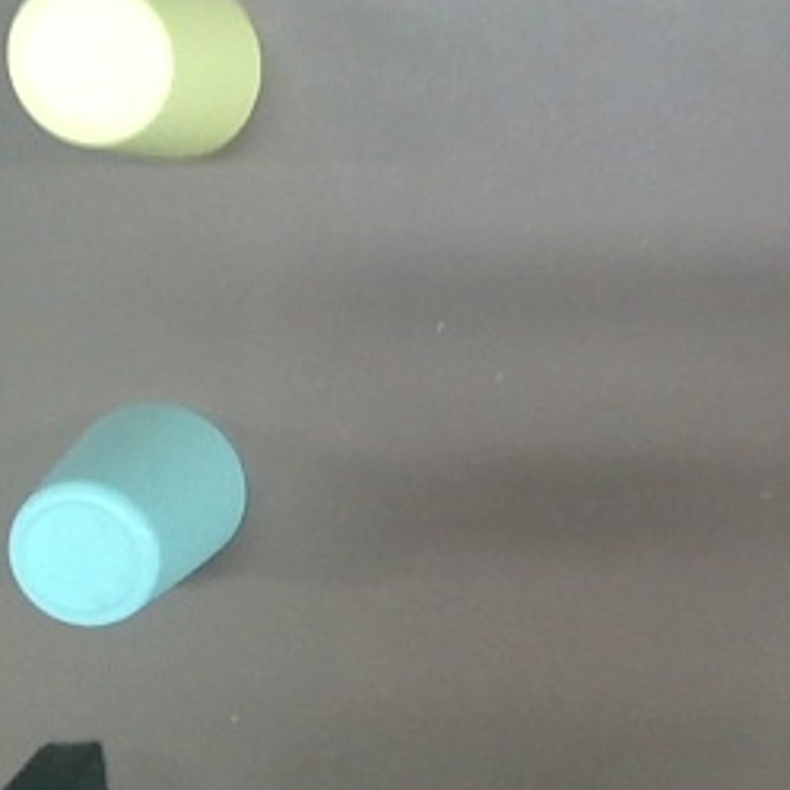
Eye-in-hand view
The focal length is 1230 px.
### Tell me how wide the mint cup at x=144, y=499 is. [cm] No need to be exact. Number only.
7

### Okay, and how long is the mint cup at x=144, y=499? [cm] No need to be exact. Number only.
10

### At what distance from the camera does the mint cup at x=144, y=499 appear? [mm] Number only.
450

